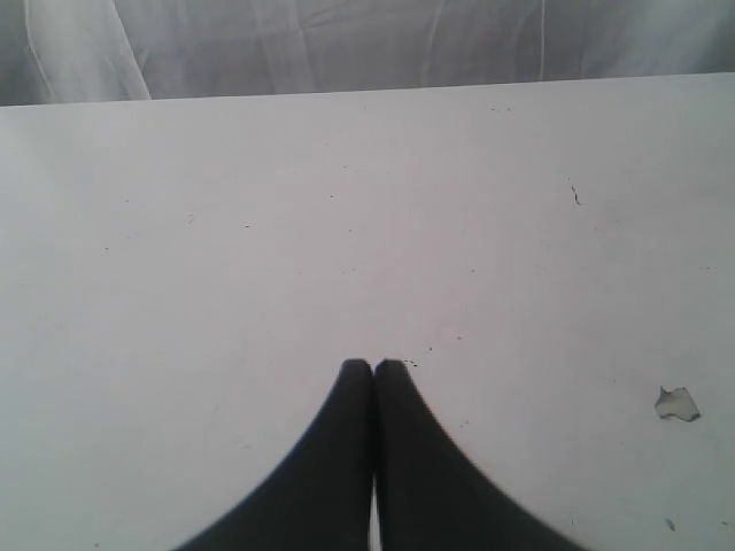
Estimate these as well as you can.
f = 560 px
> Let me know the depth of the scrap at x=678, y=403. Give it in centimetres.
roughly 30.0 cm
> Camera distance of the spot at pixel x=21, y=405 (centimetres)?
roughly 33.3 cm
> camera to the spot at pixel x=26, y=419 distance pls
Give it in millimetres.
roughly 325 mm
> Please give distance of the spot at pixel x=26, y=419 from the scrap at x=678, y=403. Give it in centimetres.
roughly 35.8 cm
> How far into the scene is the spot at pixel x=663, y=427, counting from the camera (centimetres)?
roughly 28.9 cm
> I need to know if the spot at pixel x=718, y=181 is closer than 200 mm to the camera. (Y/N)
N
